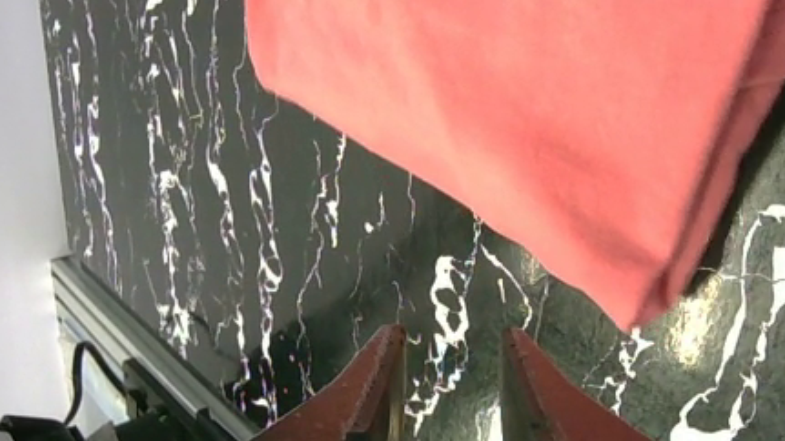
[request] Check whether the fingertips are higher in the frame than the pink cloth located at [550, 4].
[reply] No.
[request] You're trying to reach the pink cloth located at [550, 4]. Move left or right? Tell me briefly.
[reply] Easy: right.
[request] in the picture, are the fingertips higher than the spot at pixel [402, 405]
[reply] Yes.
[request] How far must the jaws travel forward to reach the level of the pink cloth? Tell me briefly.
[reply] 4.7 inches forward.
